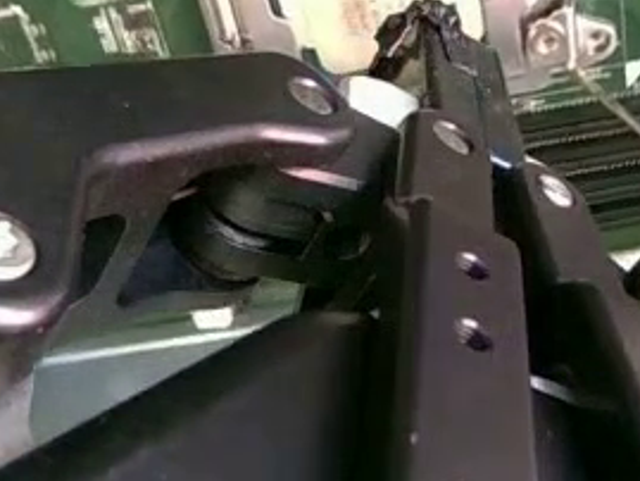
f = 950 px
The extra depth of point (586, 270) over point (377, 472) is 1.6 in.
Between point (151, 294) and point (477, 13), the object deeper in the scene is point (477, 13).
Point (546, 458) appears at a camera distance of 3.4 in.
